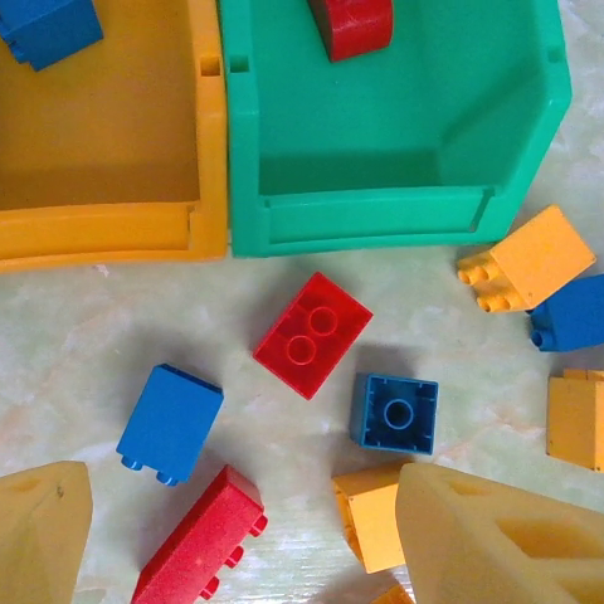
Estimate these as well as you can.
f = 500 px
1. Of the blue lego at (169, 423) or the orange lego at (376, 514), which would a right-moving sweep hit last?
the orange lego
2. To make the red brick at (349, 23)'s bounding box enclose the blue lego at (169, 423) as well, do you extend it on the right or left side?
left
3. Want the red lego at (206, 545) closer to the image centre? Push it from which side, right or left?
left
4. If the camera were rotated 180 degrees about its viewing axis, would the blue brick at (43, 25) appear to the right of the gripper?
yes
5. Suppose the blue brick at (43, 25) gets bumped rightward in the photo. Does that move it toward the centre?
yes
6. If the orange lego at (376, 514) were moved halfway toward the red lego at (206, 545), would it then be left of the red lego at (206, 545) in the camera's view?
no
